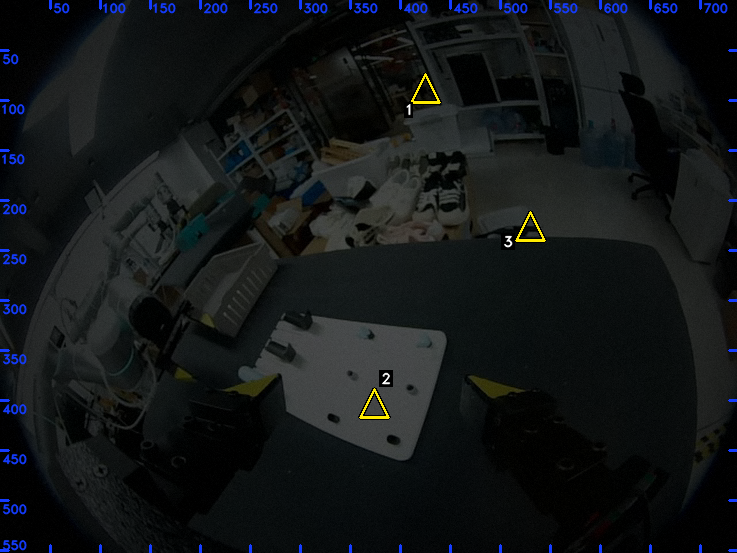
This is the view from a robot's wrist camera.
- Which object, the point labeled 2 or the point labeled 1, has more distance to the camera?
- The point labeled 1.
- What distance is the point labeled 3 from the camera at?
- About 46.3 in.
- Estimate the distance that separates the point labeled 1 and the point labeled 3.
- About 158.5 in.
